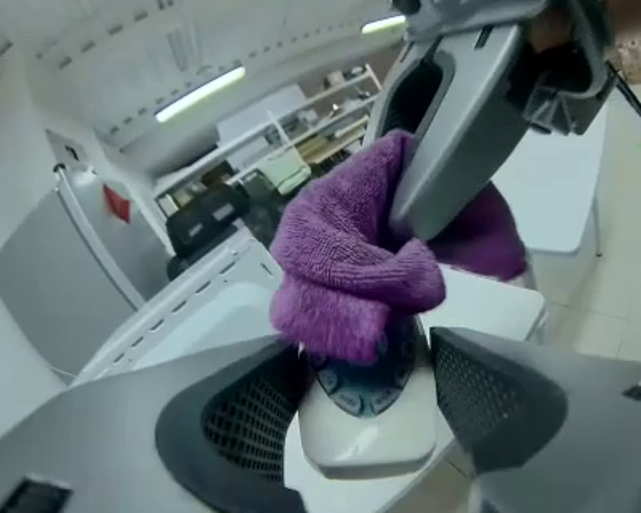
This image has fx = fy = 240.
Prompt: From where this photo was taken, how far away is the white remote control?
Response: about 0.08 m

